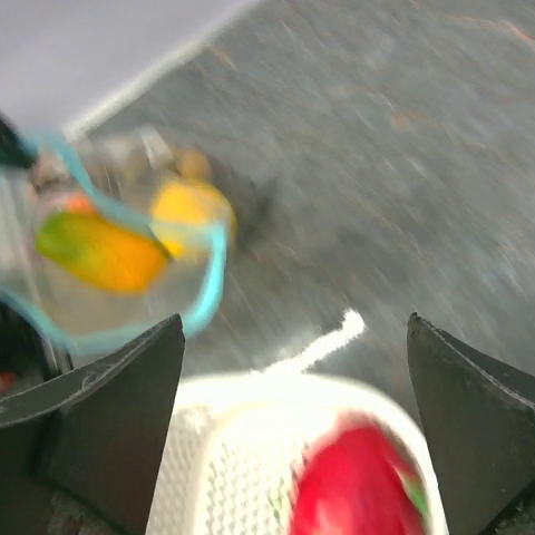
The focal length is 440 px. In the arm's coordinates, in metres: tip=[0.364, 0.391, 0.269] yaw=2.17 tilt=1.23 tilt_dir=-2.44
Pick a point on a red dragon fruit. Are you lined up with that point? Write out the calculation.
Red dragon fruit: at (358, 487)
Spot straight below the gripper: (379, 389)
Offset right in the image ≈ -0.009 m
Offset up in the image ≈ -0.068 m
Image right, in the arm's axes = (cos(yaw), sin(yaw)) = (cos(2.17), sin(2.17)) = (-0.564, 0.826)
Image up, in the arm's axes = (-sin(yaw), cos(yaw)) = (-0.826, -0.564)
Move = offset right × image right + offset up × image up = -0.009 × (-0.564, 0.826) + (-0.068) × (-0.826, -0.564) = (0.061, 0.031) m
Goal = tip + move = (0.364, 0.391) + (0.061, 0.031) = (0.425, 0.422) m
Distance to move = √(0.061² + 0.031²) = 0.068 m
Lined up (within 0.02 m)? 0.068 ≥ 0.02, so no
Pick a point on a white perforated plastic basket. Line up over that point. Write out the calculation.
White perforated plastic basket: at (243, 428)
Spot straight below the gripper: (379, 389)
Offset right in the image ≈ -0.124 m
Offset up in the image ≈ -0.031 m
Image right, in the arm's axes = (cos(yaw), sin(yaw)) = (cos(2.17), sin(2.17)) = (-0.564, 0.826)
Image up, in the arm's axes = (-sin(yaw), cos(yaw)) = (-0.826, -0.564)
Move = offset right × image right + offset up × image up = -0.124 × (-0.564, 0.826) + (-0.031) × (-0.826, -0.564) = (0.096, -0.085) m
Goal = tip + move = (0.364, 0.391) + (0.096, -0.085) = (0.460, 0.306) m
Distance to move = √(0.096² + (-0.085)²) = 0.128 m
Lined up to begin with (within 0.02 m)? 0.128 ≥ 0.02, so no
